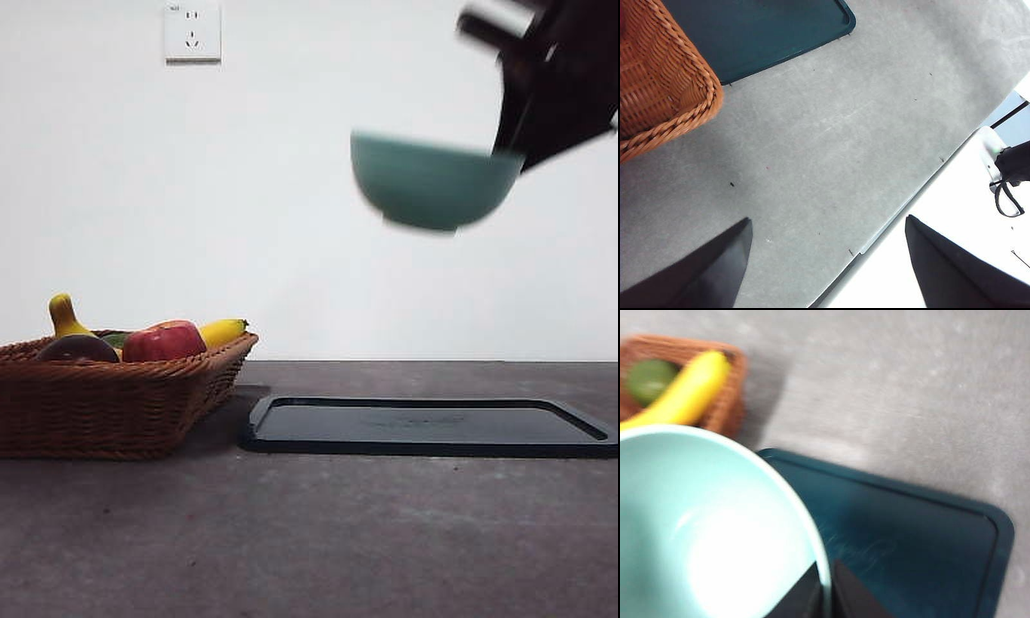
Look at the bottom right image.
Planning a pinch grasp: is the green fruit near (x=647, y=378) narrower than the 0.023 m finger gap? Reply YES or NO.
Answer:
NO
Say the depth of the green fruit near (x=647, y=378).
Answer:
I'd estimate 37.9 cm.
